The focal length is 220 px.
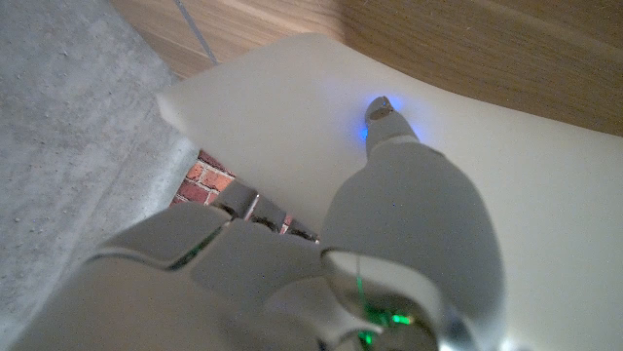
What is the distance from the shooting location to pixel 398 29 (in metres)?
0.252

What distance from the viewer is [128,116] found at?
23.40 inches

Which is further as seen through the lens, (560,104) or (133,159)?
(133,159)

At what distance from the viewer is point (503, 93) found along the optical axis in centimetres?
26.8

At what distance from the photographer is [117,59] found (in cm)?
51.8

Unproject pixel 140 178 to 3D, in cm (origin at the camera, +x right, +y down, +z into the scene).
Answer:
(-57.4, -1.3, 70.9)

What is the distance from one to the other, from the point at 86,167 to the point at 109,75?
21.8 centimetres

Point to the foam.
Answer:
[292,117]

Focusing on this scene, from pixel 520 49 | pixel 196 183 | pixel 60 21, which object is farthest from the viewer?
pixel 196 183

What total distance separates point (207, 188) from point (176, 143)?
7.80 inches

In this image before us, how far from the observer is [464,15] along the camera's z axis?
21.1 cm

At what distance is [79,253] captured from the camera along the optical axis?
0.610 m

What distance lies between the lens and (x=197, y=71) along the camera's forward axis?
1.950ft

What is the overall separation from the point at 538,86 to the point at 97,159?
2.877ft

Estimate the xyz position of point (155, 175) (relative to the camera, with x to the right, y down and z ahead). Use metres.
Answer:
(-0.567, -0.023, 0.763)

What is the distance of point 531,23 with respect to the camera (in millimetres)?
195

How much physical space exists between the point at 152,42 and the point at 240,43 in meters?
0.323

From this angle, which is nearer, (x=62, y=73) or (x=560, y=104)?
(x=560, y=104)
